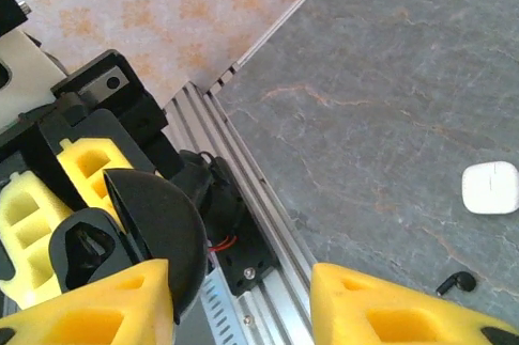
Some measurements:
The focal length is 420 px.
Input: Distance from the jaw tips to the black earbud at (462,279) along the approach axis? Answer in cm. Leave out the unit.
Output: 18.4
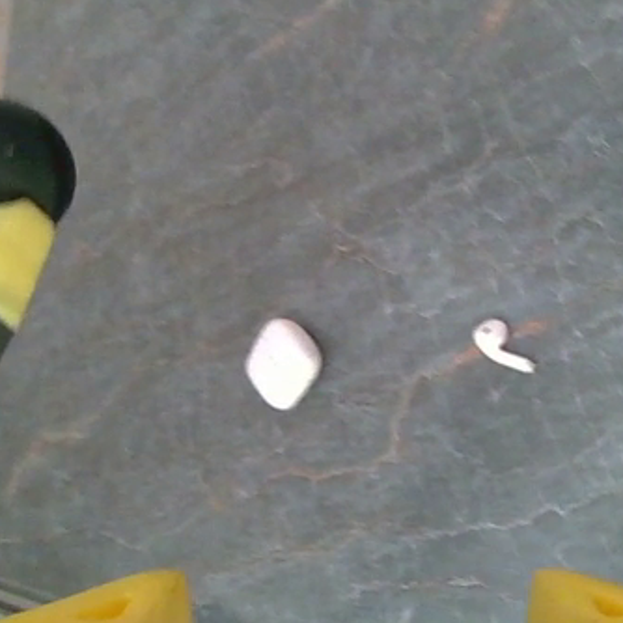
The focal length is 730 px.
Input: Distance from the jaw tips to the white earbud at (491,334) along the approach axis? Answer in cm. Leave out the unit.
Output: 24.8
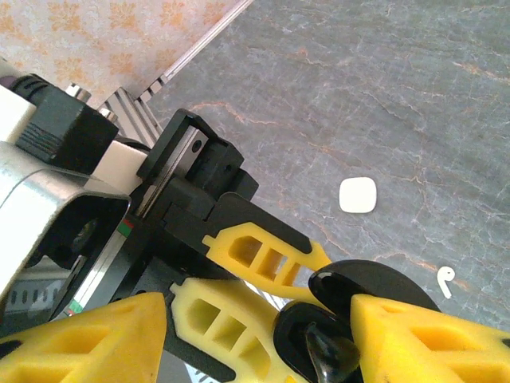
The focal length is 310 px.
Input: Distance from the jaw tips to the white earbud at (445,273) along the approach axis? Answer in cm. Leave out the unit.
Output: 19.8
